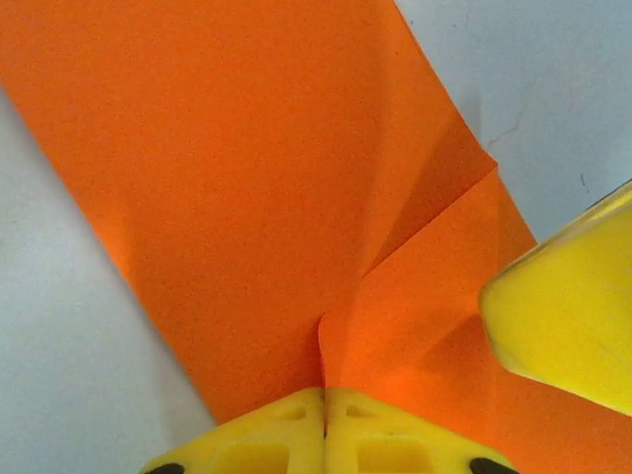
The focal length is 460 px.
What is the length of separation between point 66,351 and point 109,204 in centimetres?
2.8

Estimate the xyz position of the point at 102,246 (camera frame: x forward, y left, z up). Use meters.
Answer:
(0.086, 0.040, -0.002)

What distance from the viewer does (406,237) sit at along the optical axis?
11.4cm

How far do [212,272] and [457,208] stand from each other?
0.221 ft

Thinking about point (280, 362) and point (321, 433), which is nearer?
point (321, 433)

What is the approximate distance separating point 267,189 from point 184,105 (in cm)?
2.5

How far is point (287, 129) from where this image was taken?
107 millimetres

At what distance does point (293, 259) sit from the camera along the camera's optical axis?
10.1 centimetres

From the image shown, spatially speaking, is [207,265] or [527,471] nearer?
[207,265]

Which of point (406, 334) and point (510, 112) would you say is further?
point (510, 112)

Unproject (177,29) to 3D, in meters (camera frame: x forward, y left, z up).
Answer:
(0.101, 0.030, 0.046)

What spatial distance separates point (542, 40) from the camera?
0.505 ft

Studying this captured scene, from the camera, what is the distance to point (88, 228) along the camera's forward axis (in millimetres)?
86

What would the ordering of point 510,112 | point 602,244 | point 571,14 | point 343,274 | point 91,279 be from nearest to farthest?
point 602,244 → point 91,279 → point 343,274 → point 510,112 → point 571,14

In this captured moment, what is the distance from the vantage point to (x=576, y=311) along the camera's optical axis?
0.066 meters

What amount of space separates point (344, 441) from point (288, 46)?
89 millimetres

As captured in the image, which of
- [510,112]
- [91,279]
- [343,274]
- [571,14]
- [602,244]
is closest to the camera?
[602,244]

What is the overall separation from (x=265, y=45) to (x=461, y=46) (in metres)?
0.063

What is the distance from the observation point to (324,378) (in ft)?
0.317

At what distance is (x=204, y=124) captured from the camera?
0.099 metres

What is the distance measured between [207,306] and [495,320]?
0.054 metres

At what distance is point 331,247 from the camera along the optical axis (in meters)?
0.106

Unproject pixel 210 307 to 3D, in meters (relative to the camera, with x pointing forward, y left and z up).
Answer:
(0.092, 0.021, -0.014)
